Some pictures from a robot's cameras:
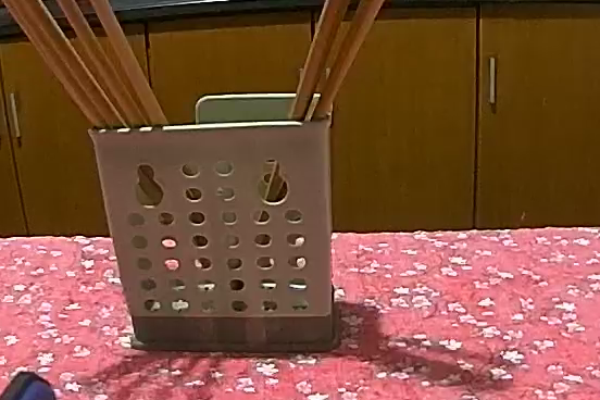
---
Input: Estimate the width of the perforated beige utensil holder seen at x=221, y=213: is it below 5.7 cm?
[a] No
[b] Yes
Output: [a]
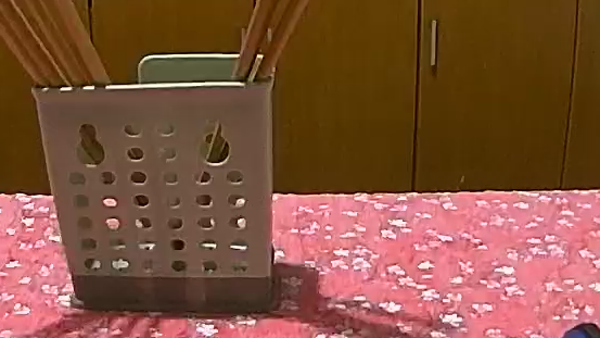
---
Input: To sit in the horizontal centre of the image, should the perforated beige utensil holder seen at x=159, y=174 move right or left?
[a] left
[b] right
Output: [b]
